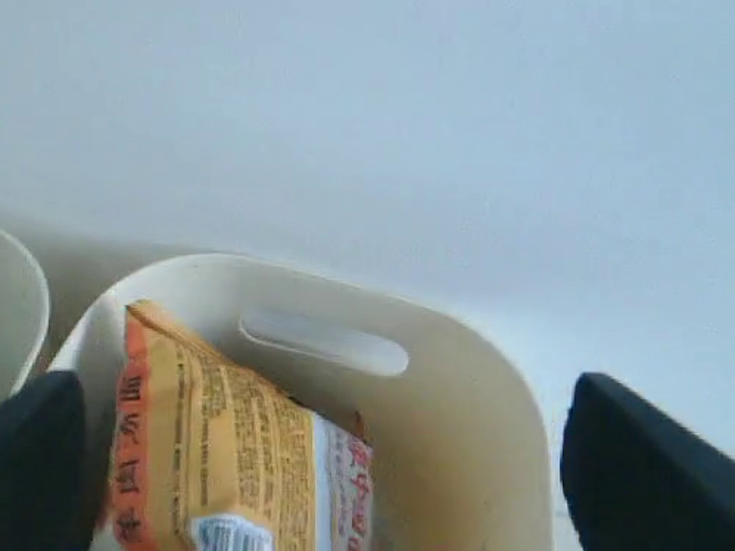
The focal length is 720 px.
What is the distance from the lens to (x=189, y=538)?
238mm

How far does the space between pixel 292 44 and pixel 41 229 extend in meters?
0.15

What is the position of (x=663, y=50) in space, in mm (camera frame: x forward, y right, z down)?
(198, 80, -61)

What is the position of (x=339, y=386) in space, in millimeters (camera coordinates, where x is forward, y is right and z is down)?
(343, -13, 52)

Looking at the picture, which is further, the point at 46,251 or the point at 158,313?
the point at 46,251

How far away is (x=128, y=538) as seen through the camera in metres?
0.24

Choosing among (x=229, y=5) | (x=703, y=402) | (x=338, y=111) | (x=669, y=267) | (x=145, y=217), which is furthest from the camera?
(x=703, y=402)

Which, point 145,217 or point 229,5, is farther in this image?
point 145,217

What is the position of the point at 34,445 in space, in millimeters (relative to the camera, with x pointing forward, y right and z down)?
(89, -41, 21)

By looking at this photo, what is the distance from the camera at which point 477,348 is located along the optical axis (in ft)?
0.93

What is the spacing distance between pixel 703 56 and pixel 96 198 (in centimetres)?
21.9

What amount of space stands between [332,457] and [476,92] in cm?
14.3

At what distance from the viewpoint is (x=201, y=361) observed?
10.64 inches

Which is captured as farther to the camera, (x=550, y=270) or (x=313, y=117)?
(x=550, y=270)

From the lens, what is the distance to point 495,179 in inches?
9.58

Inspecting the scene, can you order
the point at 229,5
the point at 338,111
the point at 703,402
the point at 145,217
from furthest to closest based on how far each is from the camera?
the point at 703,402 → the point at 145,217 → the point at 338,111 → the point at 229,5

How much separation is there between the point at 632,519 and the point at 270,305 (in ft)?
0.78

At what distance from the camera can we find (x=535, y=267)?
273 millimetres

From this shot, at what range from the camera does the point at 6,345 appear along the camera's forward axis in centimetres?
32.1

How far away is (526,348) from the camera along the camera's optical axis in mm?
312

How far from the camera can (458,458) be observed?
309 millimetres

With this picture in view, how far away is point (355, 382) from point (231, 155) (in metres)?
0.13

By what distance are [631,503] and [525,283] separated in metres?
0.20
